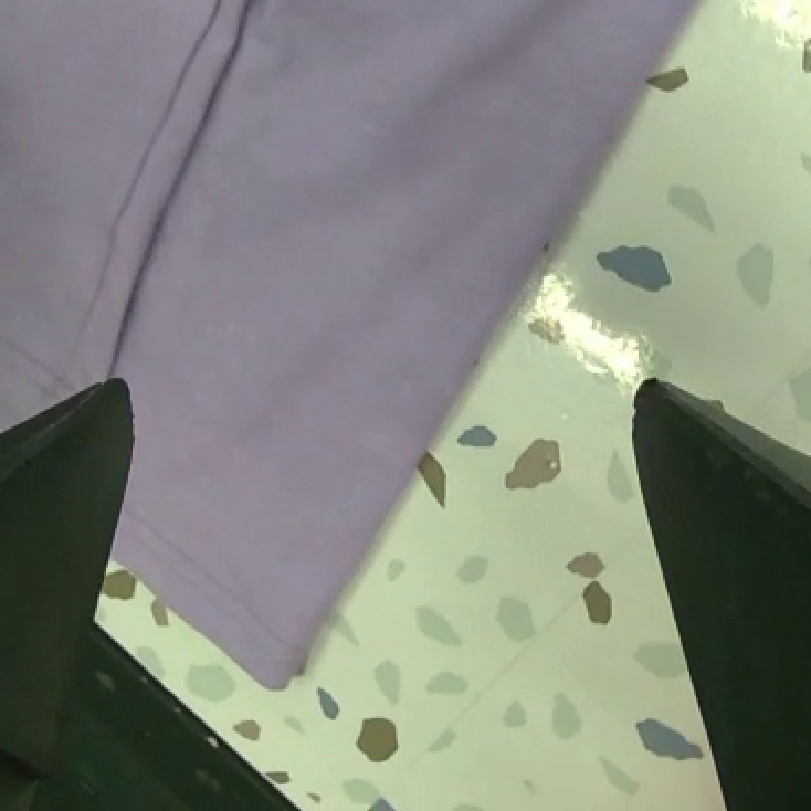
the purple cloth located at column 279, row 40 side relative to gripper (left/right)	left
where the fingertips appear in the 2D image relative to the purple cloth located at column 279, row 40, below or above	below
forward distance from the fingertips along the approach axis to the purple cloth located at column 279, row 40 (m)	0.141
